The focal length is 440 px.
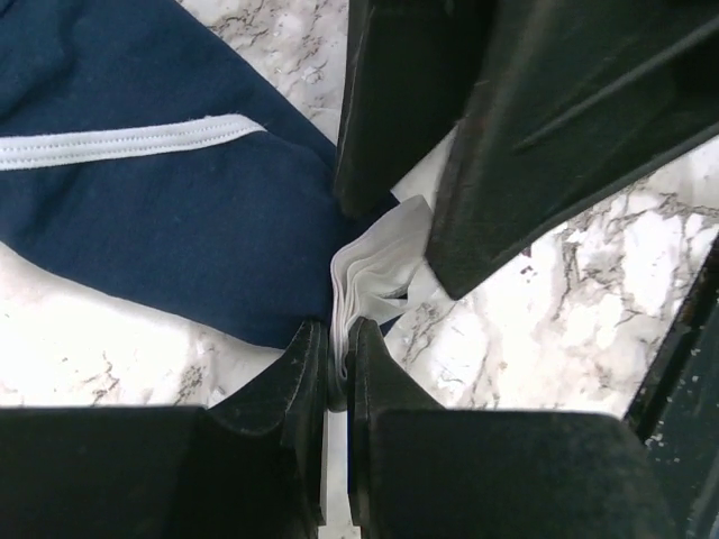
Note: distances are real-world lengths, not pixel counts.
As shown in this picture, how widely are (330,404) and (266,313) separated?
0.155 feet

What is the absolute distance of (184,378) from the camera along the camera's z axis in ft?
0.512

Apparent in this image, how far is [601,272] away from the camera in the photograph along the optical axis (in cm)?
21.8

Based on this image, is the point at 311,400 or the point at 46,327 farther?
the point at 46,327

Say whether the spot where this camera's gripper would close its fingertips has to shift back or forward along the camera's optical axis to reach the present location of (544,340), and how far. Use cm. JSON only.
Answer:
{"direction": "forward", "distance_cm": 5.5}

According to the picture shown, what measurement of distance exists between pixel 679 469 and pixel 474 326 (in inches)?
5.48

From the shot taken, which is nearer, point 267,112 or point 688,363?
point 267,112

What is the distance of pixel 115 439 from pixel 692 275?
0.940 ft

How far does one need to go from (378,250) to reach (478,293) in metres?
0.074

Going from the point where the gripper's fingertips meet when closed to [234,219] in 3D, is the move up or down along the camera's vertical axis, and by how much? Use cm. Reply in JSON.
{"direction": "up", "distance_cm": 3.7}

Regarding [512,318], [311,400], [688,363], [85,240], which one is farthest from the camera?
[688,363]

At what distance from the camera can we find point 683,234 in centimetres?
23.9

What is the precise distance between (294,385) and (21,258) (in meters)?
0.118

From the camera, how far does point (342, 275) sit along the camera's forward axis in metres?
0.138

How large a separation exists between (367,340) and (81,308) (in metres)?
0.102

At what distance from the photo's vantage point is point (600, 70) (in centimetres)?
8.5

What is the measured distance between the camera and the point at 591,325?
0.701ft

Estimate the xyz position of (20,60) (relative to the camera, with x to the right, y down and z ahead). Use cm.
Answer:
(-11.0, -6.9, 14.0)

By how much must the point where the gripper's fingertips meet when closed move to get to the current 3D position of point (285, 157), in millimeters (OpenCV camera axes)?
(-21, -60, 7)

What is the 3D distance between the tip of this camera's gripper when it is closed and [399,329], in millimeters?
40

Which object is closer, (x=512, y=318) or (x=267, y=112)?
(x=267, y=112)

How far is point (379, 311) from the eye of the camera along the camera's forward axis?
0.142 m

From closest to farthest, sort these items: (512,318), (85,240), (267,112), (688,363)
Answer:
(85,240), (267,112), (512,318), (688,363)

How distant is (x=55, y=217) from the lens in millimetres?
135

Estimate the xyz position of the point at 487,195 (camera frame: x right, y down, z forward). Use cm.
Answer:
(2.7, -1.7, 9.5)

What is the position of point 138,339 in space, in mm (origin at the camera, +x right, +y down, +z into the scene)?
(-78, 23, 153)

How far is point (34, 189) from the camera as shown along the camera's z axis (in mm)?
131
